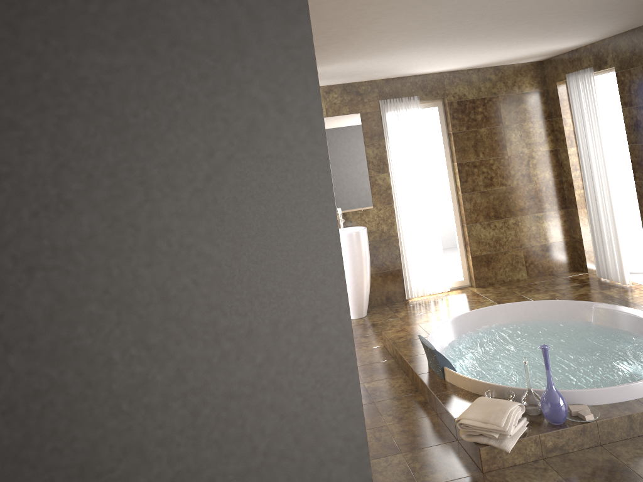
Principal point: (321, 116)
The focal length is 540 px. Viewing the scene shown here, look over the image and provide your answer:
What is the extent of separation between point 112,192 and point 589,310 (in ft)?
13.5

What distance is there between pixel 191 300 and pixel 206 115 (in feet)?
2.34

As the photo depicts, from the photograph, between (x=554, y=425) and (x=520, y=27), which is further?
(x=520, y=27)

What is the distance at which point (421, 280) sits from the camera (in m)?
6.02

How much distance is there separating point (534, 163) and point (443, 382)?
137 inches

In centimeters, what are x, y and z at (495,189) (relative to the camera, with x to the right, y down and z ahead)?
(202, 85, 630)

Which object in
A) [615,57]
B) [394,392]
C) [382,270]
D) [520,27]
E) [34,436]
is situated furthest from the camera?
[382,270]

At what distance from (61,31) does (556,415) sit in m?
3.07

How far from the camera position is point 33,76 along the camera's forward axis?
2.07 m

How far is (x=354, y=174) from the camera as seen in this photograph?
6.07m

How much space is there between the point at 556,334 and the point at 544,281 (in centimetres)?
189

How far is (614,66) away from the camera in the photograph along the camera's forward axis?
5321mm

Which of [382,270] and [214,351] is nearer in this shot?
[214,351]

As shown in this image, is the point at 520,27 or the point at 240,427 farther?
the point at 520,27

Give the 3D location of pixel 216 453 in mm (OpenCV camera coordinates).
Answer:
(-395, 1267, 2038)

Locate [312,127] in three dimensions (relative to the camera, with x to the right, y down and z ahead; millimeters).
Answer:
(-37, 47, 2200)

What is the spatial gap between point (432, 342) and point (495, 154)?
2771mm

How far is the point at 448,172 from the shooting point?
20.8 ft

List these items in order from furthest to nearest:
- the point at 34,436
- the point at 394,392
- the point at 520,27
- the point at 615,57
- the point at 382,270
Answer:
the point at 382,270
the point at 615,57
the point at 520,27
the point at 394,392
the point at 34,436

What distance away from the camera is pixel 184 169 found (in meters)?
2.11

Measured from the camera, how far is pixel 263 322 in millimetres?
2104

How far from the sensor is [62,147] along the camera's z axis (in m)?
2.06

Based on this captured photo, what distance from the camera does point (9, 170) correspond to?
2.02m
